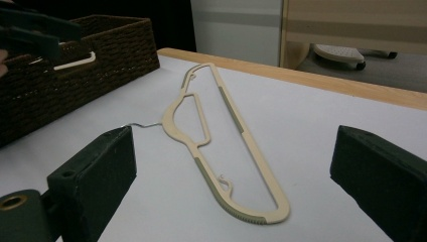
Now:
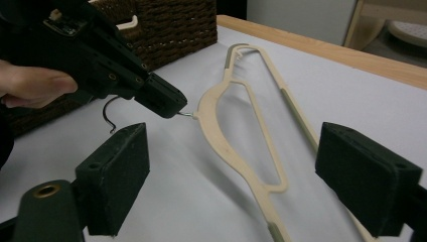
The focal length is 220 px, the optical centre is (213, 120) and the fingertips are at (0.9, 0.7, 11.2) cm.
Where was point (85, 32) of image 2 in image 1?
[53, 67]
